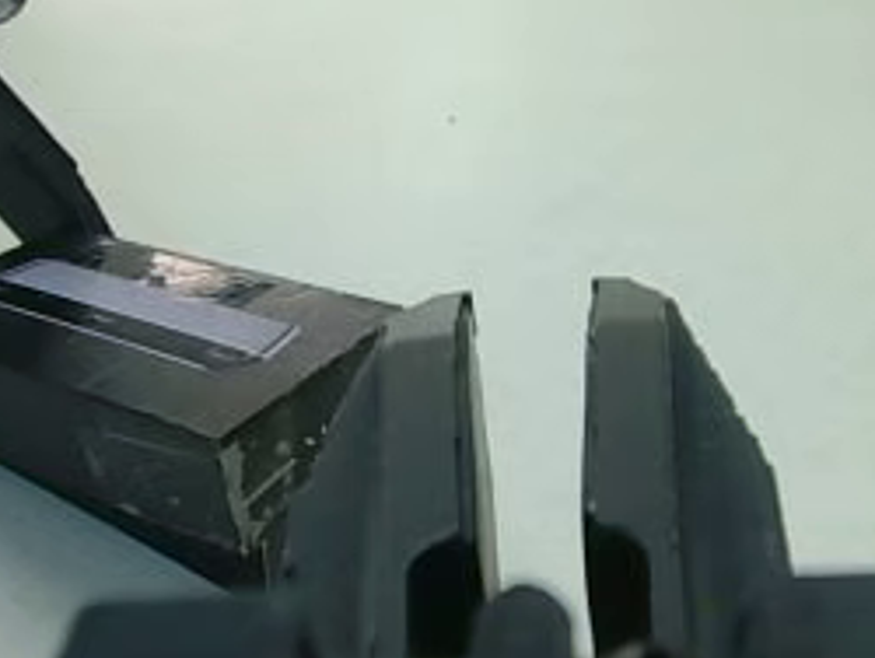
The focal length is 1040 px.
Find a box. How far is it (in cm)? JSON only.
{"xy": [159, 386], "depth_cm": 19.7}
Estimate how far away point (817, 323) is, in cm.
30.1
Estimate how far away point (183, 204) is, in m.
0.331
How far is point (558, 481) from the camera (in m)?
0.237
